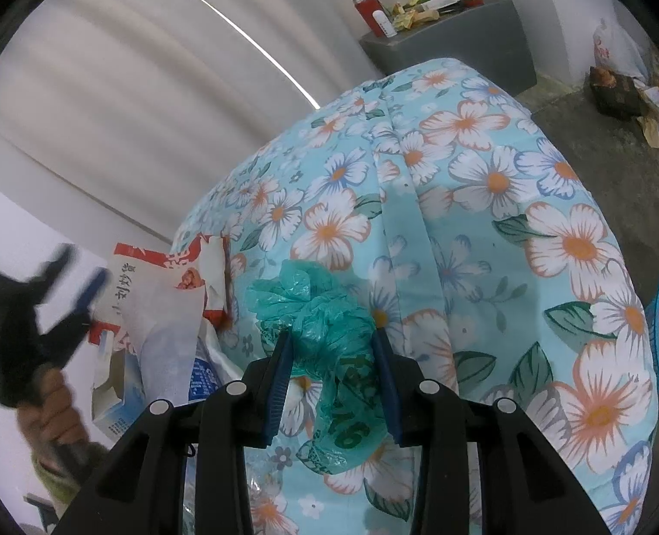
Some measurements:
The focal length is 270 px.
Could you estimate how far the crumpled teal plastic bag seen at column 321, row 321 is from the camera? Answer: 12 cm
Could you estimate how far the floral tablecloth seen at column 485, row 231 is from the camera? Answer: 14 cm
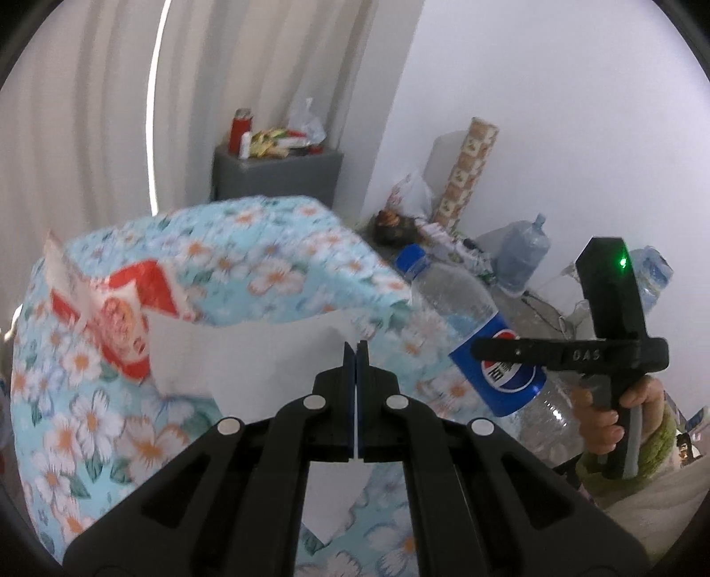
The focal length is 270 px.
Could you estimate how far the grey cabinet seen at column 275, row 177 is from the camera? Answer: 99 cm
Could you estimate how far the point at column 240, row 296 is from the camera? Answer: 31 cm
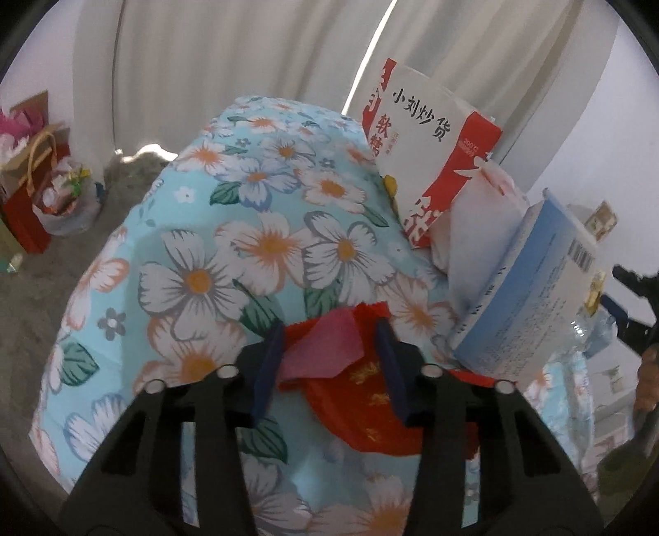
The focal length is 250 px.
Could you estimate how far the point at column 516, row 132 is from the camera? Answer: 106 cm
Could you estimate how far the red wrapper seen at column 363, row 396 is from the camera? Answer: 11 cm
